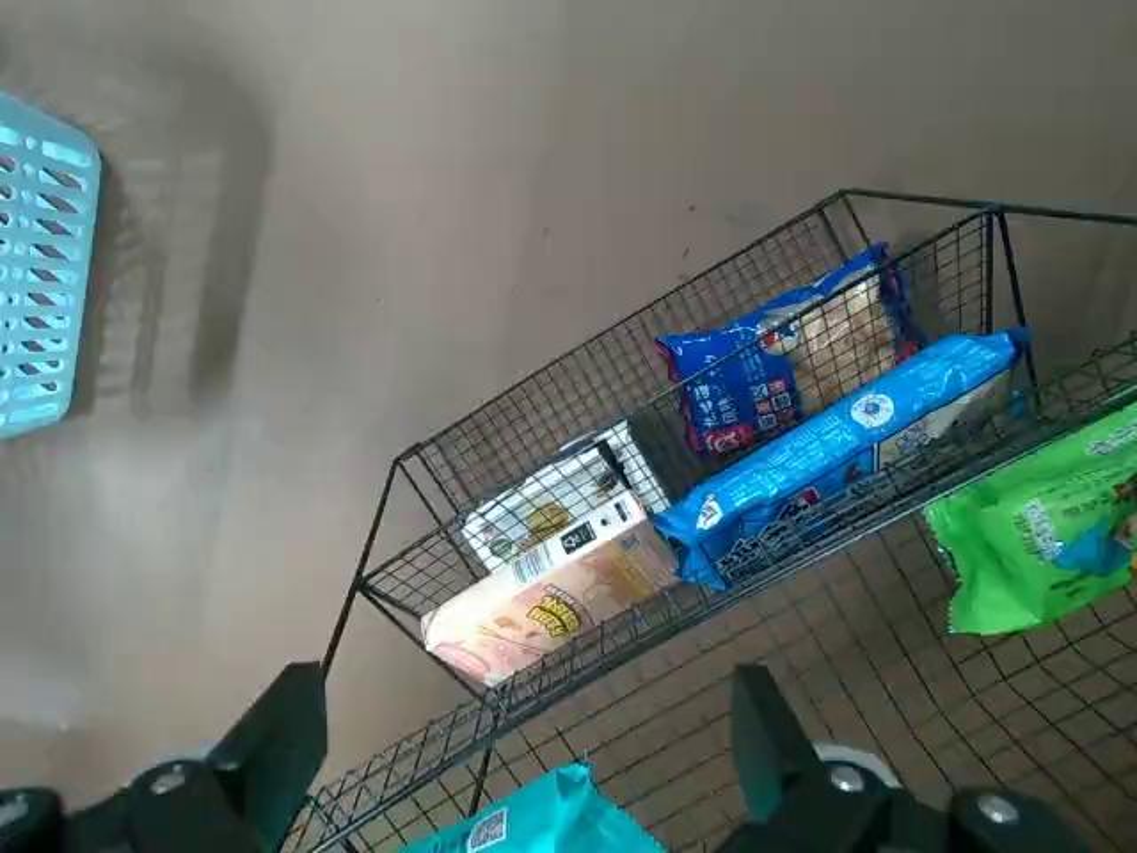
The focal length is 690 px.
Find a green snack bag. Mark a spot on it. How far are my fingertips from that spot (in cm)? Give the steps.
Where the fingertips would meet: at (533, 670), depth ~ 15.6 cm
Green snack bag: at (1040, 534), depth ~ 20.1 cm
Ahead = object depth - fingertip depth = 20.1 - 15.6 = 4.5 cm
Right of the fingertips ~ 14.7 cm
Down from the fingertips ~ -2.4 cm
Distance = sqrt(ahead**2 + right**2 + down**2) = sqrt(4.5**2 + 14.7**2 + (-2.4)**2) = 15.6 cm
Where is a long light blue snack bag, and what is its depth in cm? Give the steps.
Pixel: (946, 386)
Edges: (680, 557), (1024, 330)
Span in the image = sqrt((1024 - 680)**2 + (557 - 330)**2) = 412 px
True span ~ 23.2 cm
Depth = focal length * true span / span in the image = 690 * 23.2 / 412 = 38.9 cm
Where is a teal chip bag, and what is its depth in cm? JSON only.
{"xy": [555, 816], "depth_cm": 23.9}
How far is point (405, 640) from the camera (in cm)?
63.6
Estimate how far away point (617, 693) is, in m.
0.63
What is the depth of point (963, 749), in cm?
63.0
